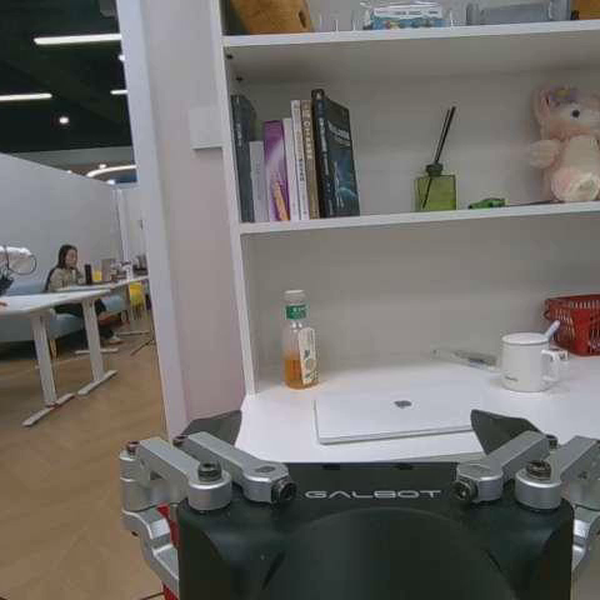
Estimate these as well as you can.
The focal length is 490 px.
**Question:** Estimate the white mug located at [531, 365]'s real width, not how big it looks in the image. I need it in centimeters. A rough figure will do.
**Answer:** 10 cm

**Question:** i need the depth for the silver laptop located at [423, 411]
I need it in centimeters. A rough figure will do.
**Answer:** 82 cm

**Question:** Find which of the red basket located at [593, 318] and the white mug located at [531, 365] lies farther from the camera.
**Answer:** the red basket

